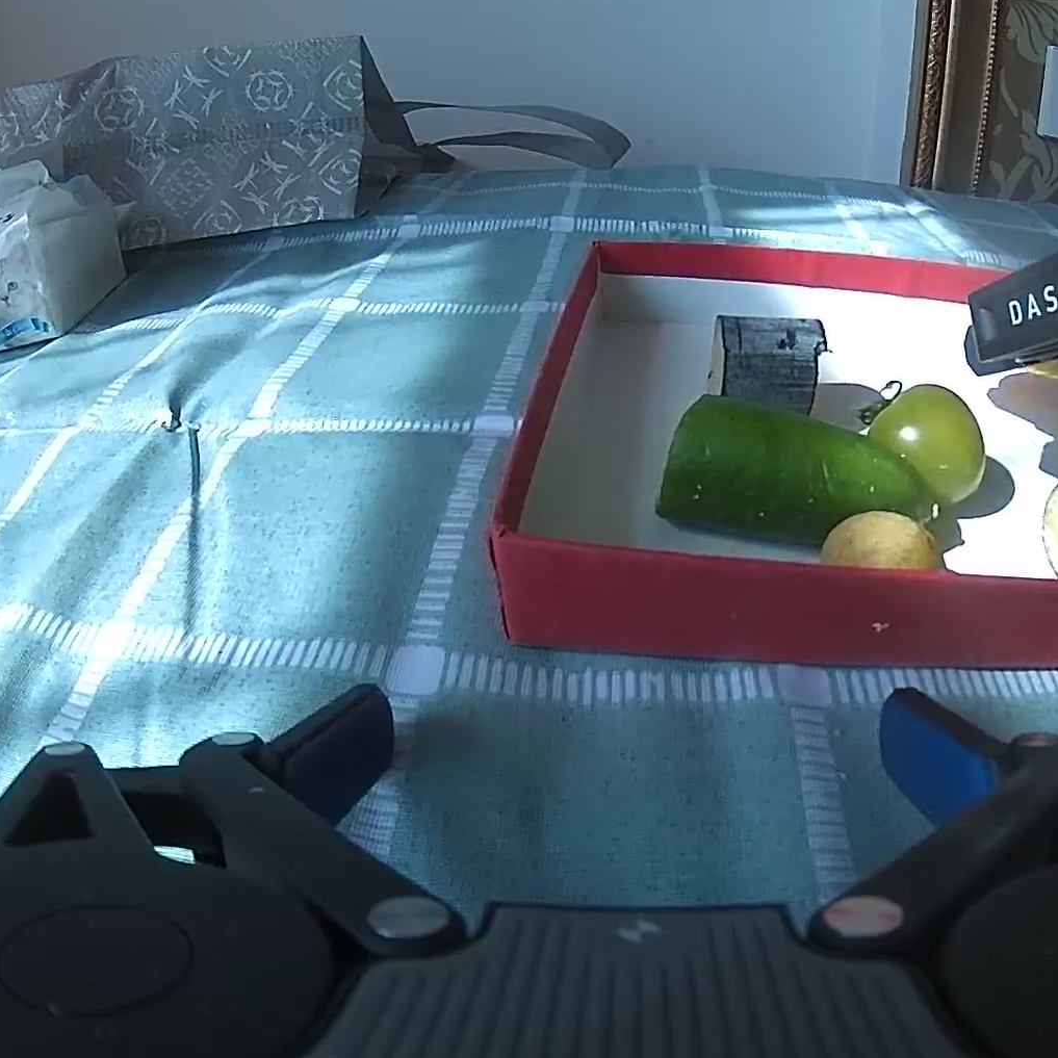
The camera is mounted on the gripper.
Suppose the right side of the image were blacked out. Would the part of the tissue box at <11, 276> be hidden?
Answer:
no
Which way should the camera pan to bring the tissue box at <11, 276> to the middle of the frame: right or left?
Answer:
left
